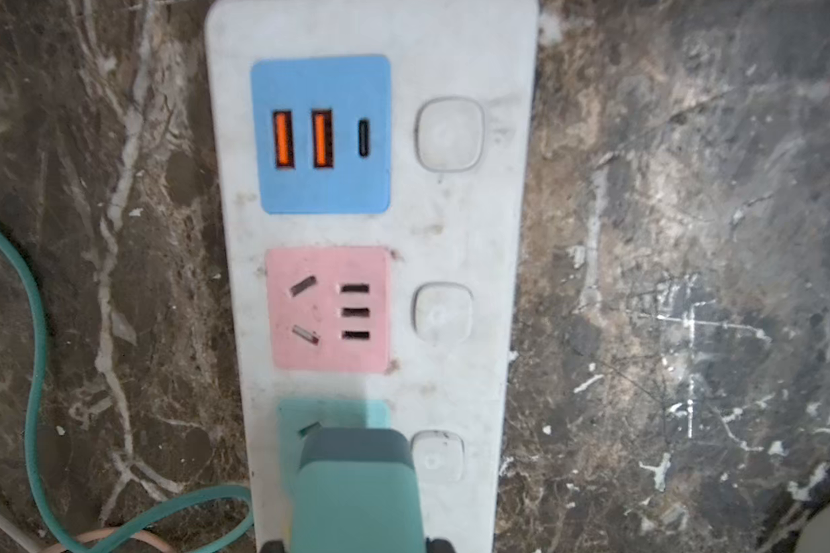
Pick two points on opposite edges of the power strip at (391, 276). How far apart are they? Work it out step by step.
Actual span ≈ 7.6 cm
Endpoints: (228, 262), (514, 287)
Span in pixels = √((514 - 228)² + (287 - 262)²) = 287 px
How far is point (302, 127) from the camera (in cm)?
11.0
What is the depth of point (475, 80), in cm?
10.3
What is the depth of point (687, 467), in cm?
15.7
